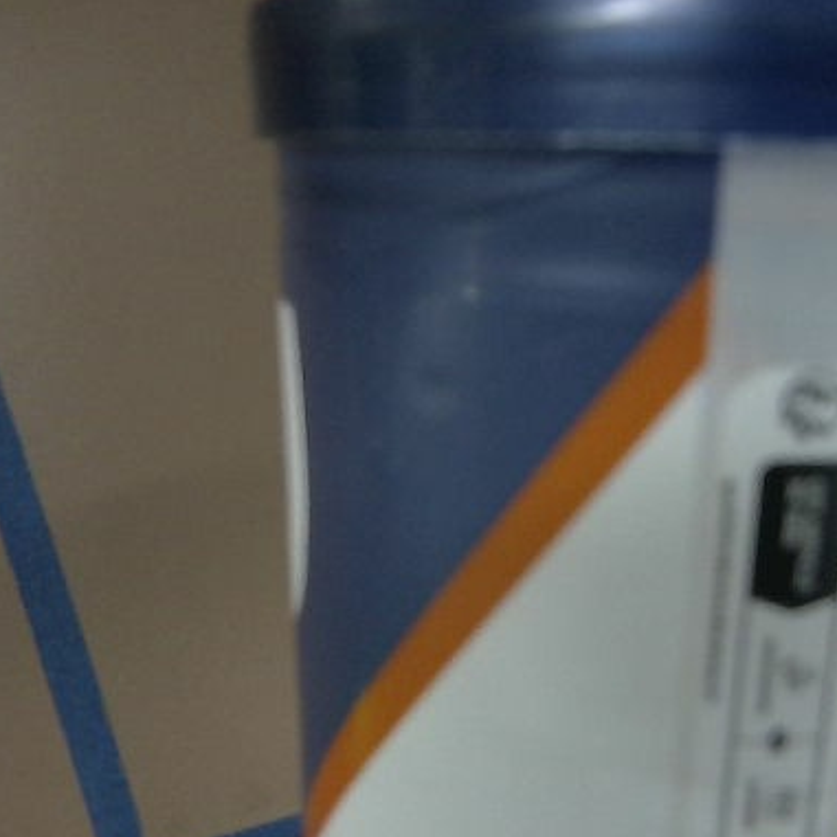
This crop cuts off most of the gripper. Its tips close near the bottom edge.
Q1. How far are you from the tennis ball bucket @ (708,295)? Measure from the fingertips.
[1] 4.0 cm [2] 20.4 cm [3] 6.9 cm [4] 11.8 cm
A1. 4

